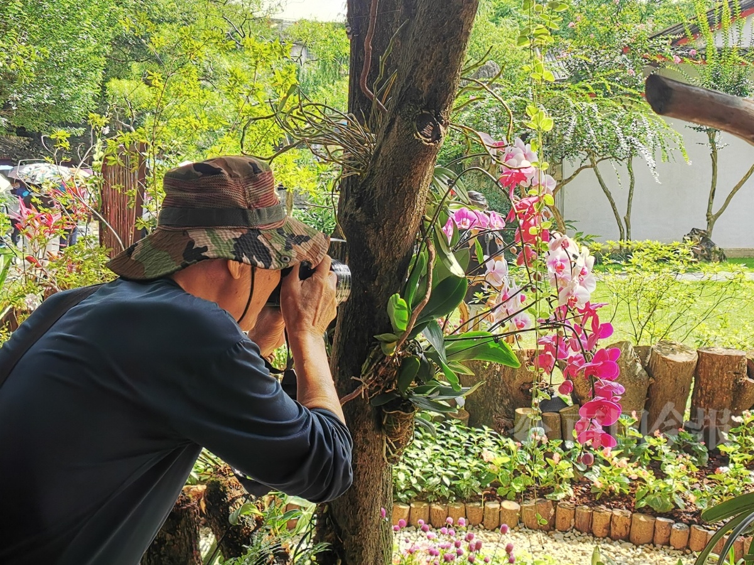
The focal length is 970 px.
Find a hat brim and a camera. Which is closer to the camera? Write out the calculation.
Hat brim: at (220, 245), depth: about 140.3 cm
Camera: at (308, 272), depth: about 155.4 cm
Compare the depths: 140.3 < 155.4
Closer: hat brim
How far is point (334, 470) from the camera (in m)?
1.405
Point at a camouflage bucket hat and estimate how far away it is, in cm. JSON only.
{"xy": [220, 223], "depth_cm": 143.0}
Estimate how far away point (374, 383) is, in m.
1.732
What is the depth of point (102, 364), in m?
1.309
